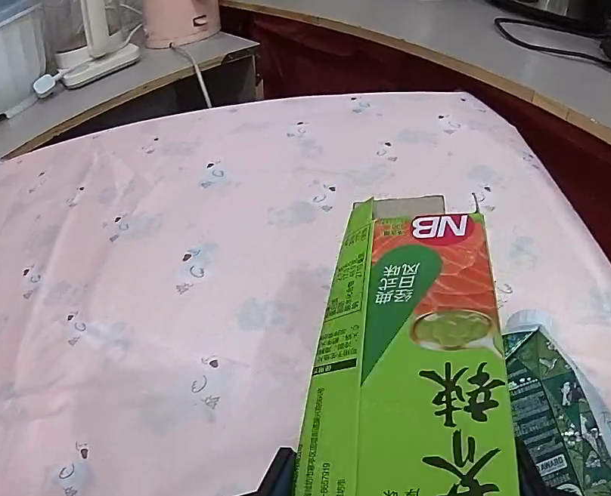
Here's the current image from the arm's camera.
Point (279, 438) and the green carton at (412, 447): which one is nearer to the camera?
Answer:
The green carton at (412, 447)
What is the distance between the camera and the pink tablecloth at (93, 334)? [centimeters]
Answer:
27.1 cm
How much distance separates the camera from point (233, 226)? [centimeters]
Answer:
33.4 cm
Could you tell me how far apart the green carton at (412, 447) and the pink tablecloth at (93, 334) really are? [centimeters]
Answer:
23.6 cm
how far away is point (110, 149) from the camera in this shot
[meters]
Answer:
0.451 m
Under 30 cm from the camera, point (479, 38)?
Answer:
No
